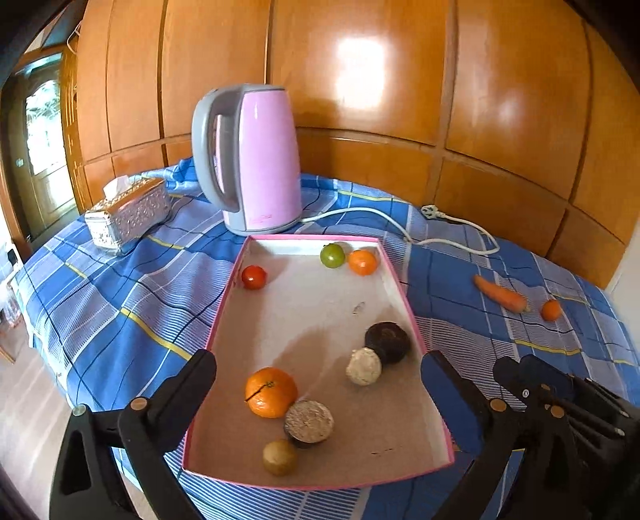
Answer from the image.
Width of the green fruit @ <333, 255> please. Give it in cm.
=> 3.4 centimeters
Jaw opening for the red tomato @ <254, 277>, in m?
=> 0.032 meters
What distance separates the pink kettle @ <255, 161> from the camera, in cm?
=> 31.8 centimeters
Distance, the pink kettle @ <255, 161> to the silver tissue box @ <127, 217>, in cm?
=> 26.9 centimeters
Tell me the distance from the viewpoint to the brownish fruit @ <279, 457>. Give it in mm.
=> 132 millimeters
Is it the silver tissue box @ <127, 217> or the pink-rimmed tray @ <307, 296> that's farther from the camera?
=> The silver tissue box
